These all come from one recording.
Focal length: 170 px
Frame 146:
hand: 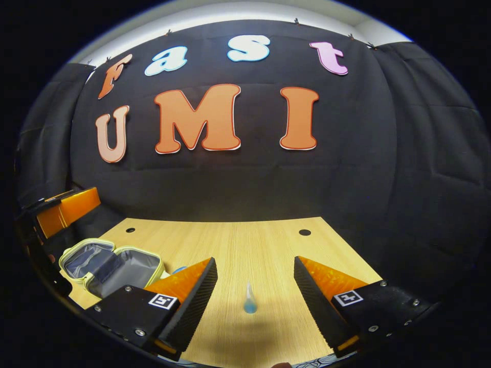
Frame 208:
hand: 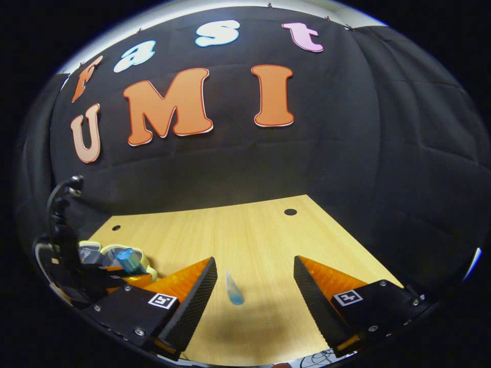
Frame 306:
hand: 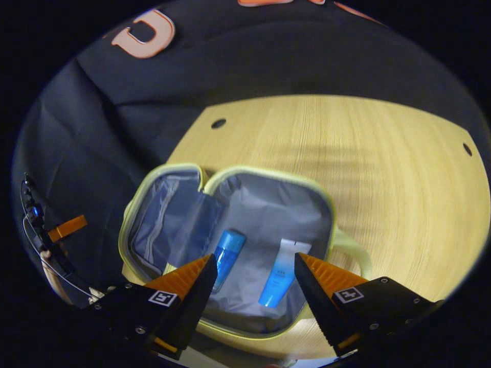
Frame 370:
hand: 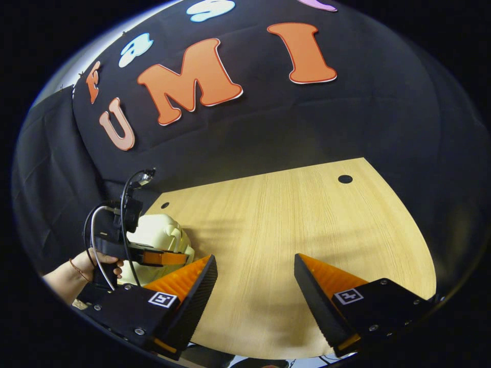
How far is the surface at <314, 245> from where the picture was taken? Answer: Roughly 33.8 cm.
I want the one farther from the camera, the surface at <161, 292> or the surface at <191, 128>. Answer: The surface at <191, 128>.
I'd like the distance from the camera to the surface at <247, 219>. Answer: Roughly 51.1 cm.
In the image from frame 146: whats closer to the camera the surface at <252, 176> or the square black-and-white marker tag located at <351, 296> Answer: The square black-and-white marker tag located at <351, 296>.
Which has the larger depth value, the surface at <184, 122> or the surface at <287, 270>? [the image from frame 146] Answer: The surface at <184, 122>.
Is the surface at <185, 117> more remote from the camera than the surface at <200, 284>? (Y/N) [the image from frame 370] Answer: Y.
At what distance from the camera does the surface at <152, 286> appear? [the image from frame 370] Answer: Roughly 8.0 cm.
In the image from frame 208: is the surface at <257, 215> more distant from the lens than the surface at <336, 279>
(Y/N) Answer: Y.
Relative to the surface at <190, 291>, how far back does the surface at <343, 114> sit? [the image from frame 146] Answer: Roughly 50.8 cm.
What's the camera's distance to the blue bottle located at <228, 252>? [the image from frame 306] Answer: Roughly 23.1 cm.
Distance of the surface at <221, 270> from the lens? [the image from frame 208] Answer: Roughly 37.9 cm.
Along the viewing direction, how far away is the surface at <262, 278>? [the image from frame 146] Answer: Roughly 39.1 cm.
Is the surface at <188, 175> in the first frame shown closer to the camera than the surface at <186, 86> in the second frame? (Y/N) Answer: N.
